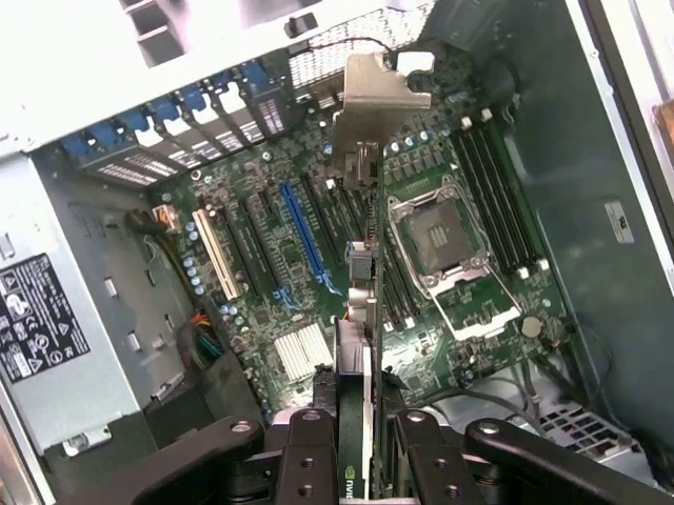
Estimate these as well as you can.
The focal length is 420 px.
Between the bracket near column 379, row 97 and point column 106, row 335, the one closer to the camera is the bracket near column 379, row 97.
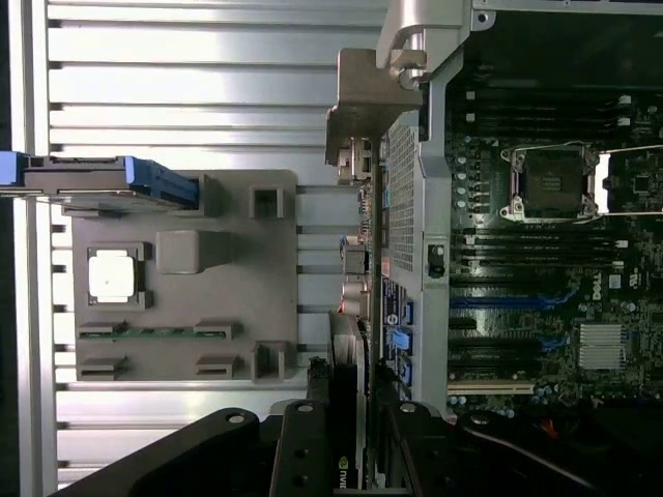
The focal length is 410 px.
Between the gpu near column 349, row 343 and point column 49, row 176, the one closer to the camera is the gpu near column 349, row 343.
